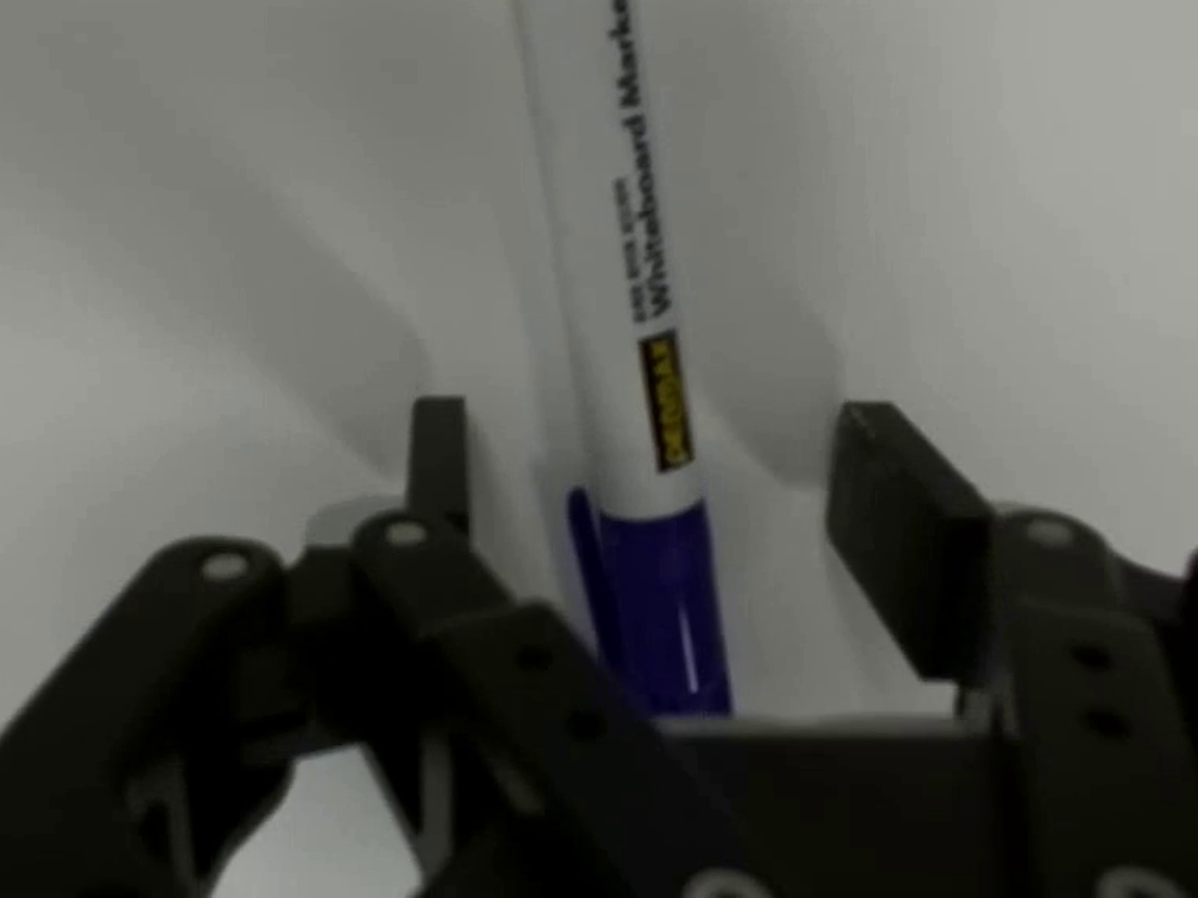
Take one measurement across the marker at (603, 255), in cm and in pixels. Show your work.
Real size ≈ 1.5 cm
Endpoints: (557, 262), (666, 248)
Size in pixels = √((666 − 557)² + (262 − 248)²) = 110 px
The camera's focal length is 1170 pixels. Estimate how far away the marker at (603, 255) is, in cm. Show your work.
Distance = focal length × real size / size in pixels = 1170 × 1.5 / 110 = 16.0 cm
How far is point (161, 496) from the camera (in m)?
0.18
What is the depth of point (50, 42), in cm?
16.2
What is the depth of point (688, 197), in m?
0.17
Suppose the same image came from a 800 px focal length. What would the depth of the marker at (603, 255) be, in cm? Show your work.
Distance = focal length × real size / size in pixels = 800 × 1.5 / 110 = 10.9 cm
